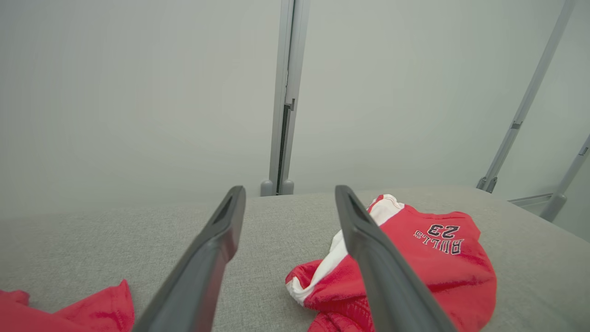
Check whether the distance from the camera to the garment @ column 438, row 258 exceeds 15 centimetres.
Yes.

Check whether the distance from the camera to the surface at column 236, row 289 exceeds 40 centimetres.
No.

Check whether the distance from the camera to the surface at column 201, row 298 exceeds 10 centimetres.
No.

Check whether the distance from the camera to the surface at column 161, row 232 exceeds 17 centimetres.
Yes.

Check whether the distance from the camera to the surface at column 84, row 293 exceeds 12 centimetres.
Yes.

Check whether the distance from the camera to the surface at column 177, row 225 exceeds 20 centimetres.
Yes.

